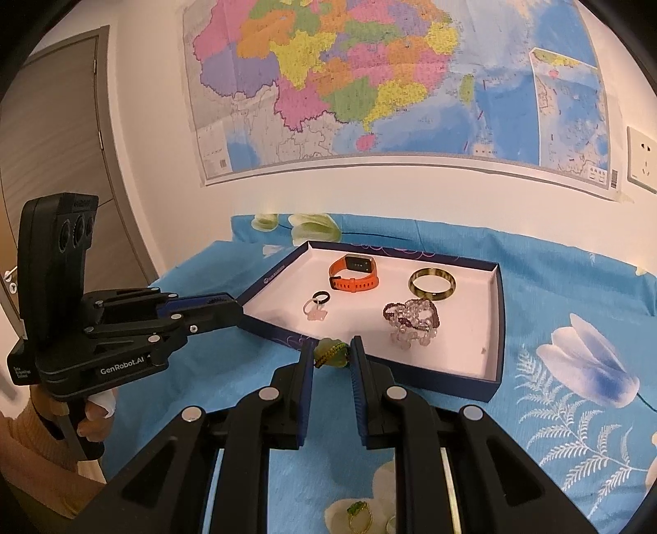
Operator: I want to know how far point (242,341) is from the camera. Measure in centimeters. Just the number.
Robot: 28.0
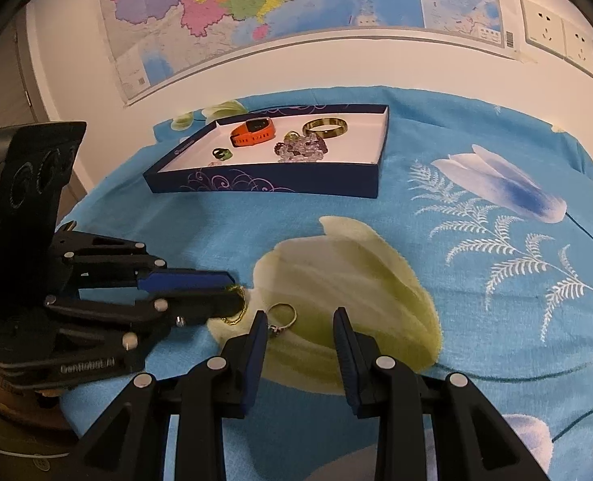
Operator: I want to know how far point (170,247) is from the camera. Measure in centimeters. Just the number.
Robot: 20.3
